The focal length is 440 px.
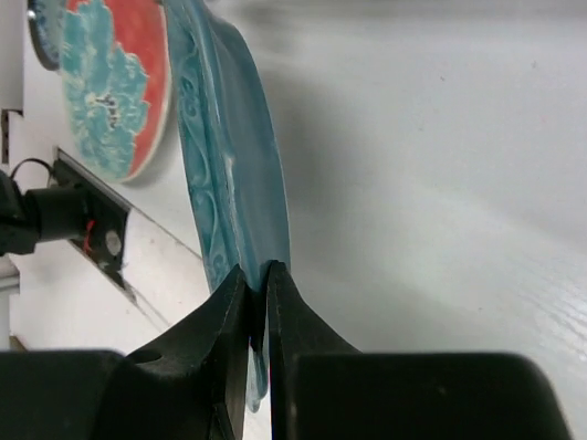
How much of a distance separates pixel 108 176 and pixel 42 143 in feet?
0.851

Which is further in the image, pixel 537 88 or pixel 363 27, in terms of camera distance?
pixel 363 27

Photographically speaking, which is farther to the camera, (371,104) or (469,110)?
(371,104)

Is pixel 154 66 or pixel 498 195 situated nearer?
pixel 498 195

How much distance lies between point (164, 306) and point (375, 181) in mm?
266

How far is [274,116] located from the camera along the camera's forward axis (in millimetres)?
297

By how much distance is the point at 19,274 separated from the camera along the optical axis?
0.798 meters

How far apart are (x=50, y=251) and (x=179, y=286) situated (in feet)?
1.178

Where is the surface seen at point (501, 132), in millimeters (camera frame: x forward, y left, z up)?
(202, -95, 40)

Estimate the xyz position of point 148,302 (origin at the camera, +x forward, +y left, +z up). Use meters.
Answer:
(0.444, 0.149, -0.085)

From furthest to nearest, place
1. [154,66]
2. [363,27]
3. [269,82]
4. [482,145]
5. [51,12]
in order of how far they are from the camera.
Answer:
[51,12] → [154,66] → [269,82] → [363,27] → [482,145]

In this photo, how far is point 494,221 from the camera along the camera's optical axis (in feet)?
0.687

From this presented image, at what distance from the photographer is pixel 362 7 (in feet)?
0.791

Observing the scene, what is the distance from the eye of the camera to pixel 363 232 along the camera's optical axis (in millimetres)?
260

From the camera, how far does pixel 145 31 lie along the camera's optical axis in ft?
1.225

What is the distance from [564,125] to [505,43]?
0.147 ft

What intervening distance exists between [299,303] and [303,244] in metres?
0.189

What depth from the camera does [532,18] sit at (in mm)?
188

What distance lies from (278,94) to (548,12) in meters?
0.159

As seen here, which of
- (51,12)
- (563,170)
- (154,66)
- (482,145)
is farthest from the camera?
(51,12)

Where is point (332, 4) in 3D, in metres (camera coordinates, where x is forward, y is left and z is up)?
(0.254, -0.023, 0.126)

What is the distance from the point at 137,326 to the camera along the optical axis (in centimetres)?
47.1

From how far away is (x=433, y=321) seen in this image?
0.778 ft
